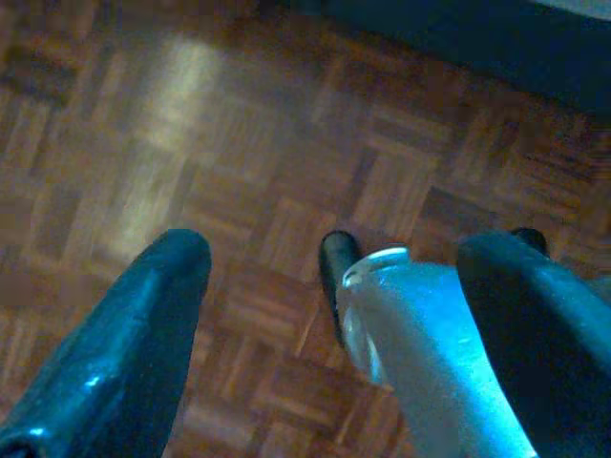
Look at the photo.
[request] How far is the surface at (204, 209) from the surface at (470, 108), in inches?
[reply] About 18.4 in.
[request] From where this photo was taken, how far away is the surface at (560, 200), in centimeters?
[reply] About 62.9 cm.
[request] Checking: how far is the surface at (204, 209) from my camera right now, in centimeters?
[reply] About 64.8 cm.
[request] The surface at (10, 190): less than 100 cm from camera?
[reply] Yes.
